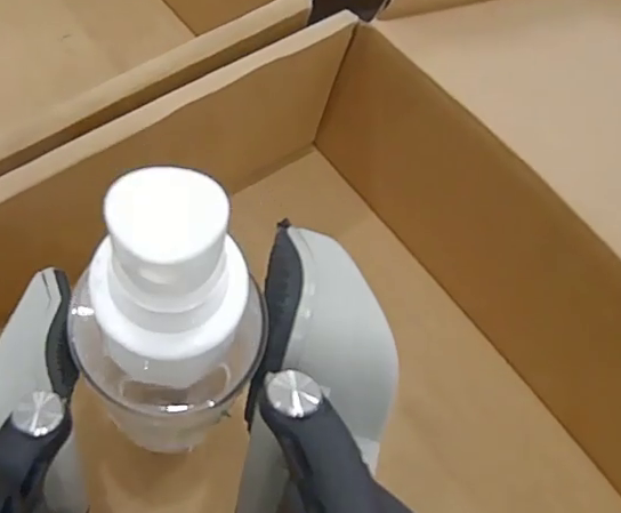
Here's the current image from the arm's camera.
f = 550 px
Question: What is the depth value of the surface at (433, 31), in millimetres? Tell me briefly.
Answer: The surface at (433, 31) appears at a camera distance of 212 millimetres.

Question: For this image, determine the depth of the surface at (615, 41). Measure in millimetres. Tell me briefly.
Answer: The z-distance from the camera to the surface at (615, 41) is 278 millimetres.

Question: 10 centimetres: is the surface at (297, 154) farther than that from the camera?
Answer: yes

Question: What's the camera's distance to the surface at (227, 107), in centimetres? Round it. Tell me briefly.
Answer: Measured from the camera, the surface at (227, 107) is 19 centimetres away.

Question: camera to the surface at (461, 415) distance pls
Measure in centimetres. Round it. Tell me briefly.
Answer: The camera is separated from the surface at (461, 415) by 22 centimetres.

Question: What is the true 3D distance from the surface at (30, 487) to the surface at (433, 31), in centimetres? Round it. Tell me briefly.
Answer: The surface at (433, 31) lies at a distance from the surface at (30, 487) of about 20 centimetres.

